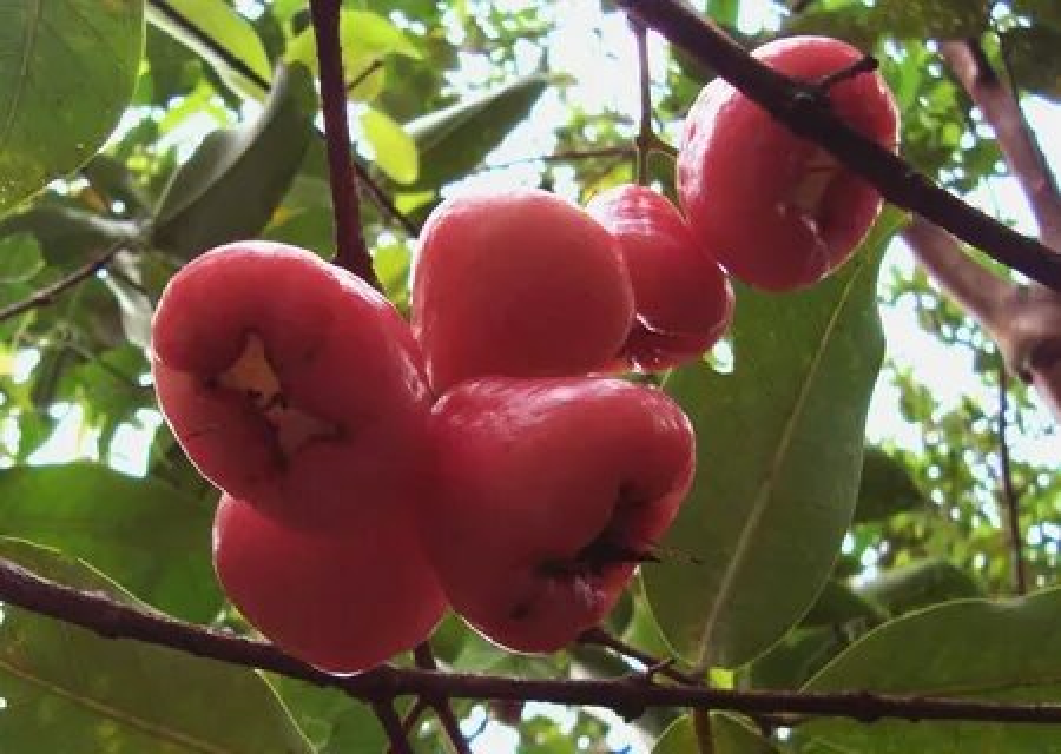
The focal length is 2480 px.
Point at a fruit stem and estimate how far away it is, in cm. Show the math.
Position in the image: (647, 104)
Edge pixels: (640, 22), (644, 184)
Span in pixels = √((644 - 640)² + (184 - 22)²) = 162 px
Actual span ≈ 3.2 cm
Distance = focal length × actual span / span in pixels = 2480 × 3.2 / 162 = 49.0 cm
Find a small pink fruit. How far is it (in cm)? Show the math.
Position in the image: (550, 500)
Edge pixels: (465, 618), (633, 385)
Span in pixels = √((633 - 465)² + (618 - 385)²) = 287 px
Actual span ≈ 4.3 cm
Distance = focal length × actual span / span in pixels = 2480 × 4.3 / 287 = 37.2 cm
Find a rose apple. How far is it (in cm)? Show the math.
Position in the image: (291, 382)
Edge pixels: (180, 272), (406, 498)
Span in pixels = √((406 - 180)² + (498 - 272)²) = 320 px
Actual span ≈ 4.7 cm
Distance = focal length × actual span / span in pixels = 2480 × 4.7 / 320 = 36.4 cm
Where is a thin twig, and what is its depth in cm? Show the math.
Position in the image: (1010, 488)
Edge pixels: (1000, 368), (1019, 592)
Span in pixels = √((1019 - 1000)² + (592 - 368)²) = 225 px
Actual span ≈ 6.9 cm
Distance = focal length × actual span / span in pixels = 2480 × 6.9 / 225 = 76.1 cm
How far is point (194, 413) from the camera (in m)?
0.370
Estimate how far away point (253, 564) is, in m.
0.384
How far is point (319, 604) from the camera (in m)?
0.382
